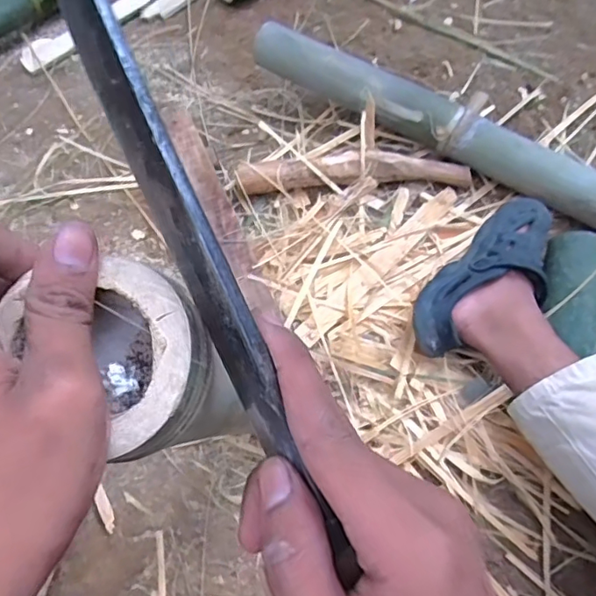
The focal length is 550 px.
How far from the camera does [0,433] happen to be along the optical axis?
151mm

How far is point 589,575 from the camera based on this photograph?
2.011ft

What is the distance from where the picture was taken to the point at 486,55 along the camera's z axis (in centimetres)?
100.4

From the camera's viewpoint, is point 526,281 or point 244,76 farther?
point 244,76

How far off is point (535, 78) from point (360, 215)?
446 millimetres

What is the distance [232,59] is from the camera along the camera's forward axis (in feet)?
3.47

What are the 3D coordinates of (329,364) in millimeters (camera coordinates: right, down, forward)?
(39, 83, 690)

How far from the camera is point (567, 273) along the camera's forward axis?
708 millimetres

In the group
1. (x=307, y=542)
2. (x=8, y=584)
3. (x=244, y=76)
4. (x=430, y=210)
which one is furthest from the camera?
(x=244, y=76)

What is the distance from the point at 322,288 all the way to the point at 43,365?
0.61 m

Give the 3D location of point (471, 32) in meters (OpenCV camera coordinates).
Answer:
(0.327, -0.500, 1.042)

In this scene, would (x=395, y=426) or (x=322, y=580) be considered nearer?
(x=322, y=580)

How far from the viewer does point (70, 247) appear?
18.8 cm

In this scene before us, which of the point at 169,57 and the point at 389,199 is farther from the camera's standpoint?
the point at 169,57

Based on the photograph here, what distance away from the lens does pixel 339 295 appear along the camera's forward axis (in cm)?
74.3

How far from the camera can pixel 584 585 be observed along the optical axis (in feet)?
2.03

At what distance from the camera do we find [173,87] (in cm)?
103.2

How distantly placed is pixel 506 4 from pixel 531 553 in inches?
39.08

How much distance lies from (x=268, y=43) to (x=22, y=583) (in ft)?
2.85

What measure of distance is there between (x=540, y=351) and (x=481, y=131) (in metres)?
0.37

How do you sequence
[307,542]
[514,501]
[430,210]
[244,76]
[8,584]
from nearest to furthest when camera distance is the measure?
[8,584], [307,542], [514,501], [430,210], [244,76]

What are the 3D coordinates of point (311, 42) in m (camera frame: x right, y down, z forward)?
(0.021, -0.403, 0.870)
